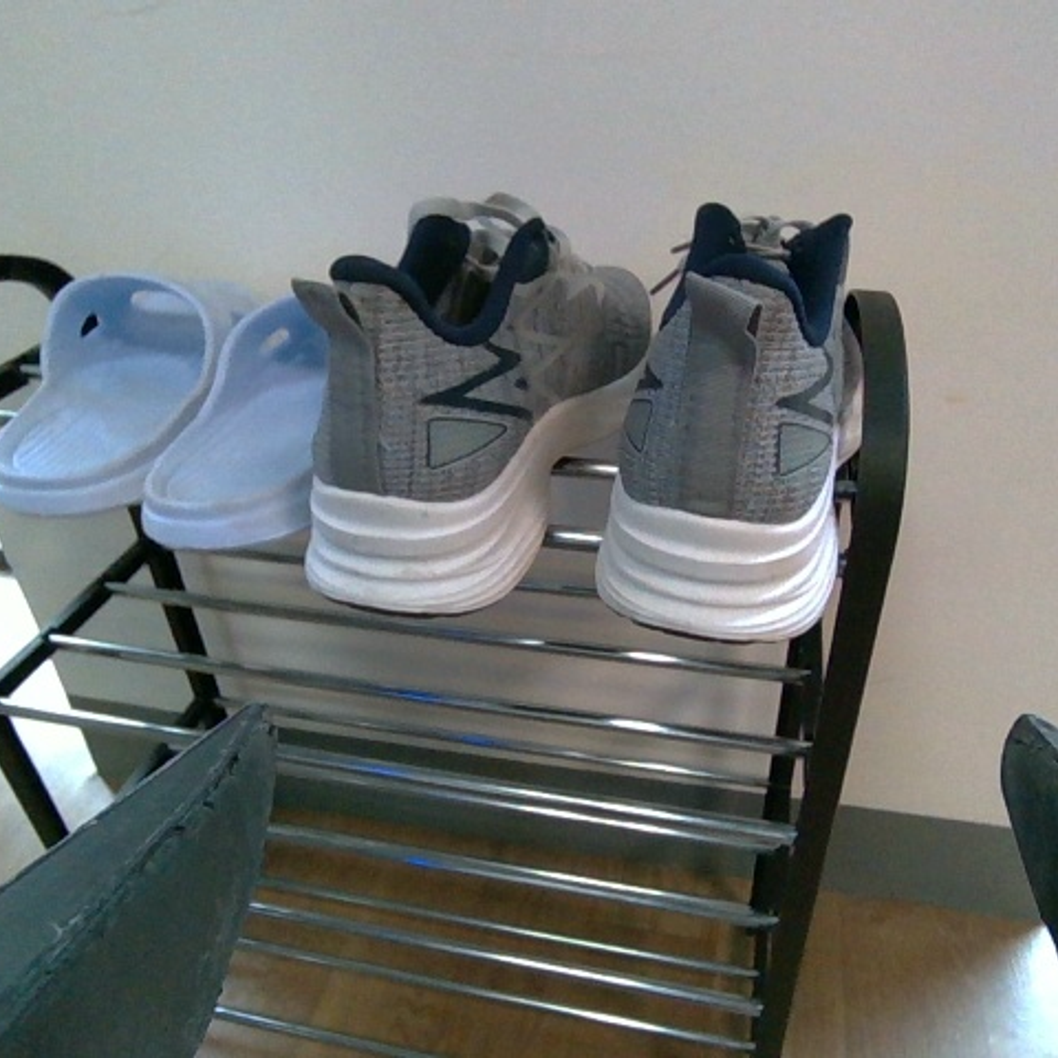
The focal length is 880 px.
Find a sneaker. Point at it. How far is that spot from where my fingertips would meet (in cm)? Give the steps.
Where the fingertips would meet: pixel (638, 736), depth: about 10.0 cm
Sneaker: pixel (717, 549), depth: about 28.2 cm
Forward = object depth - fingertip depth = 28.2 - 10.0 = 18.2 cm
Right of the fingertips: about 4.0 cm
Down from the fingertips: about -1.9 cm
Total distance = sqrt(forward^2 + right^2 + down^2) = sqrt(18.2^2 + 4.0^2 + (-1.9)^2) = 18.7 cm
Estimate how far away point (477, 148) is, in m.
0.498
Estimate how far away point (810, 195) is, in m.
0.479
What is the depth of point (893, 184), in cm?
47.0
